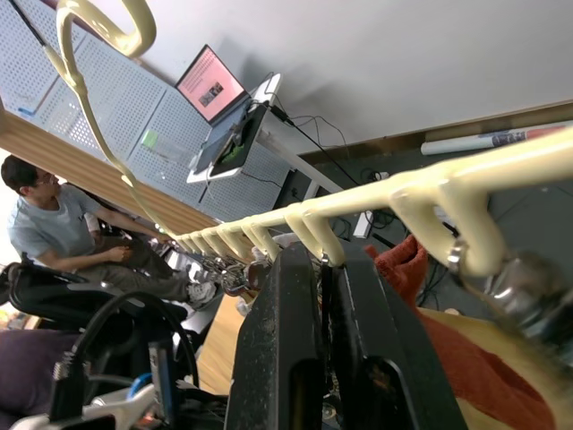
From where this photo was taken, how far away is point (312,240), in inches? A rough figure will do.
3 inches

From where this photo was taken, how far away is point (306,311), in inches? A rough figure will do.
3 inches

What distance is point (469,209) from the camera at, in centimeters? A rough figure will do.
6 centimeters

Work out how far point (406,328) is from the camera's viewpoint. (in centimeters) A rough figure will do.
7 centimeters

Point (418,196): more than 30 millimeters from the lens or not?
Yes

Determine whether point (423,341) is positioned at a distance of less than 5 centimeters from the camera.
No

